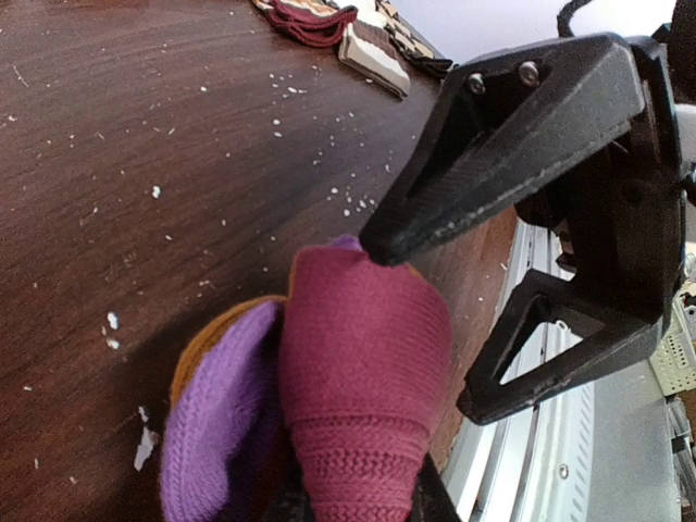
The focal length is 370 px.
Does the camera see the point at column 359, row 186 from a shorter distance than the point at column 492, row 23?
yes
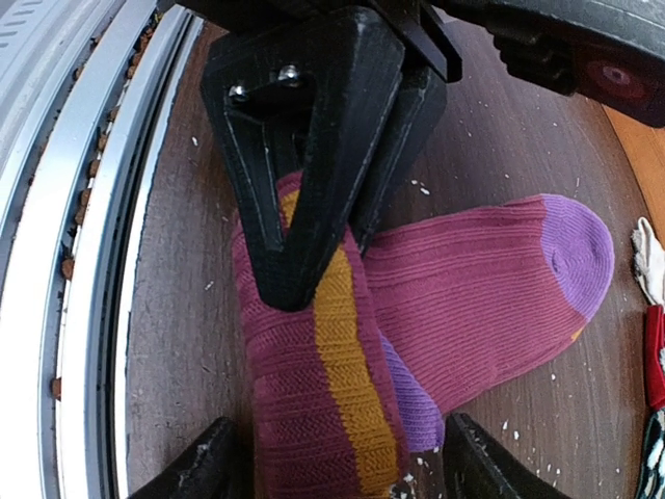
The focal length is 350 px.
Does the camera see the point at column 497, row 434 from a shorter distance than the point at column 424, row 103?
no
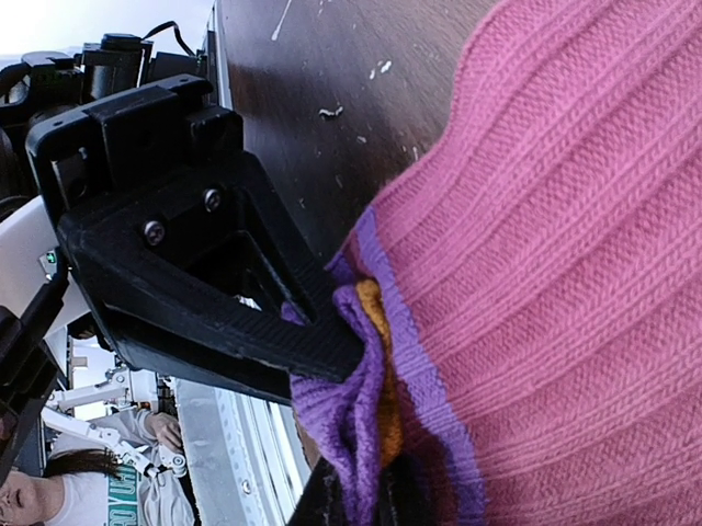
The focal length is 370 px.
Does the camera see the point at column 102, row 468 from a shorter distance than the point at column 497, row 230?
no
